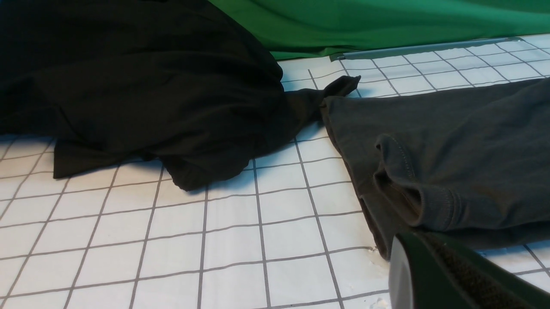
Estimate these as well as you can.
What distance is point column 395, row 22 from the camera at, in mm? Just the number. 603
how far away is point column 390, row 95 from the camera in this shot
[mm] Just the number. 489
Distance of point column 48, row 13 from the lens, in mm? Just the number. 404
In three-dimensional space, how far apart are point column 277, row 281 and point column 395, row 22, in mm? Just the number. 479
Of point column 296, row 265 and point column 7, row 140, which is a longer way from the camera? point column 7, row 140
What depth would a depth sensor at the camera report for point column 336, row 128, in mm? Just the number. 416
